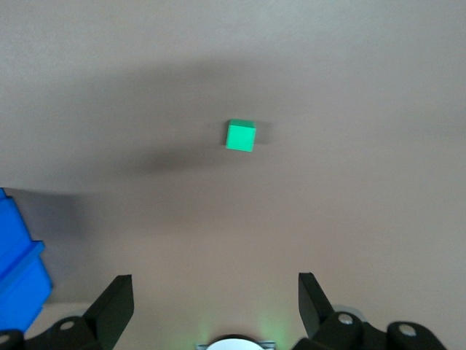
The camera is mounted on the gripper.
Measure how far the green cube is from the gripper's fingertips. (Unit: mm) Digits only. 268
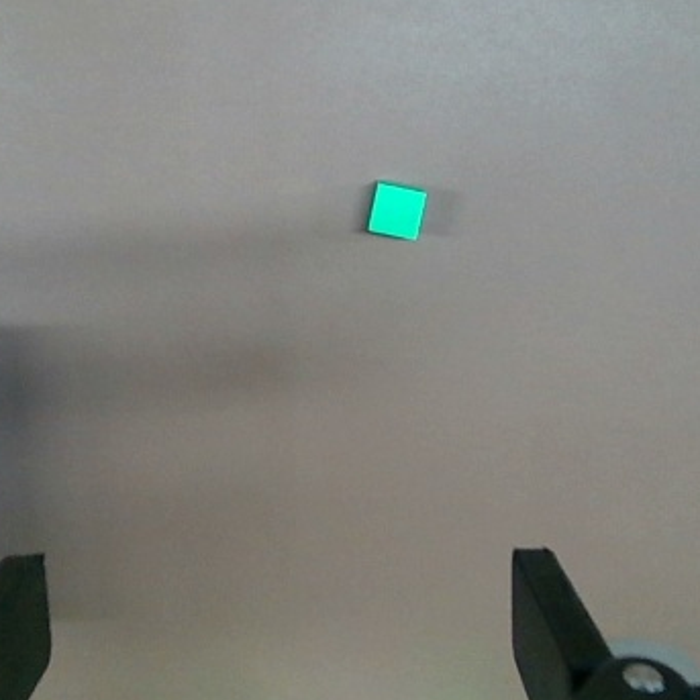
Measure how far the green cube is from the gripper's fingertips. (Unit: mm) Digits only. 425
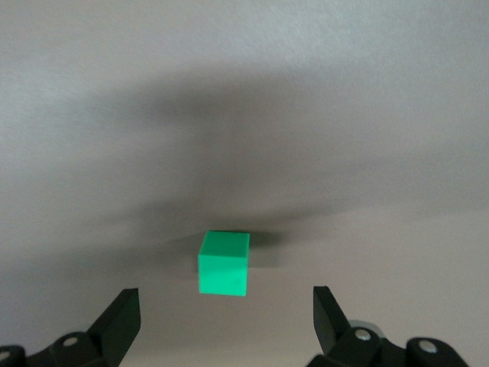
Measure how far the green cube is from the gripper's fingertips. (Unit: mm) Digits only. 59
